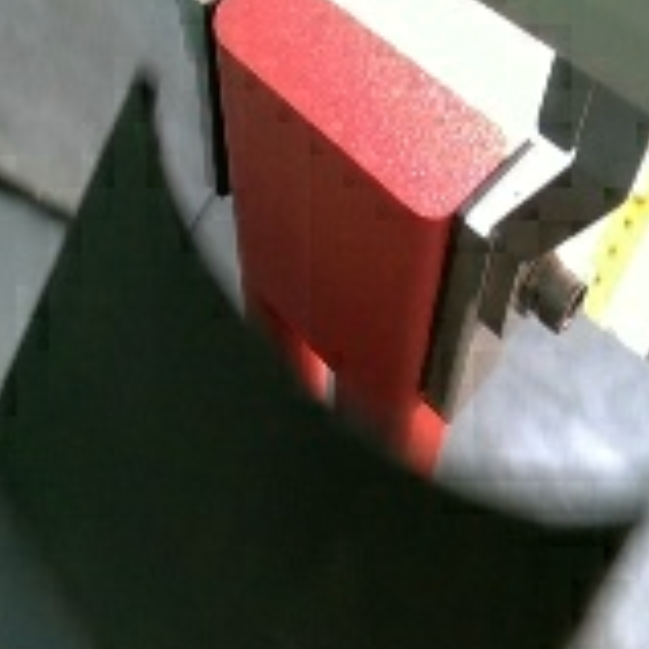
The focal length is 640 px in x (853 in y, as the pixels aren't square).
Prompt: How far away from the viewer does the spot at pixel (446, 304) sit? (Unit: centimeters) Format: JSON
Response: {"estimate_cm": 15.6}

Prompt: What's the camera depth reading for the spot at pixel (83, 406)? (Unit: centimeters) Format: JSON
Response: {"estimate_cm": 13.1}

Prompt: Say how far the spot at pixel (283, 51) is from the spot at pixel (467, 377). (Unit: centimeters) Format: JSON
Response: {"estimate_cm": 7.9}

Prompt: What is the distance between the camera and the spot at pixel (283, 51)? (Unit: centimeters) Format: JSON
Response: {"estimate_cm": 17.0}

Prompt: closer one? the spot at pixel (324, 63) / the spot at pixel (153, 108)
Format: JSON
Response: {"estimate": "spot at pixel (153, 108)"}

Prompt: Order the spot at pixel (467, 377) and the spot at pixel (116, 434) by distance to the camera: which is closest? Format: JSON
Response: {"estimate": "spot at pixel (116, 434)"}

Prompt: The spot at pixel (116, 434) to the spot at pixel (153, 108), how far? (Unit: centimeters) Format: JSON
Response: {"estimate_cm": 5.4}

